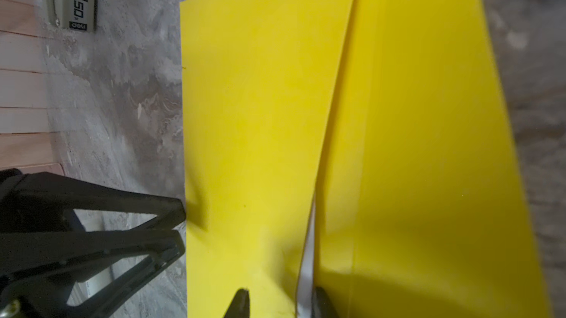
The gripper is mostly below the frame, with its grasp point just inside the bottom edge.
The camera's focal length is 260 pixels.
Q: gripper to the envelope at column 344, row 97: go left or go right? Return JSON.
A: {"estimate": "right"}
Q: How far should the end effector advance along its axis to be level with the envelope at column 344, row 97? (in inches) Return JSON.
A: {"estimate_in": 0.6}
